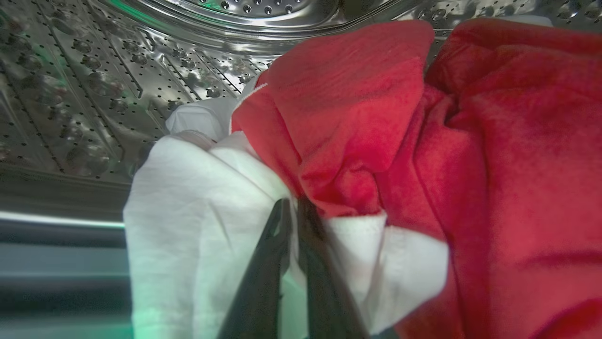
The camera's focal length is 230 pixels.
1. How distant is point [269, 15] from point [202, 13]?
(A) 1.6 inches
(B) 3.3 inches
(B) 3.3 inches
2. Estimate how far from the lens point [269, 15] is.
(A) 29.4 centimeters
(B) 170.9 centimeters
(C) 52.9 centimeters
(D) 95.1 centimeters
(A) 29.4 centimeters
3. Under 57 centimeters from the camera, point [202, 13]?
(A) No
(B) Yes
(B) Yes
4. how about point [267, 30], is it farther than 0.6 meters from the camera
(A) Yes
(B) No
(B) No
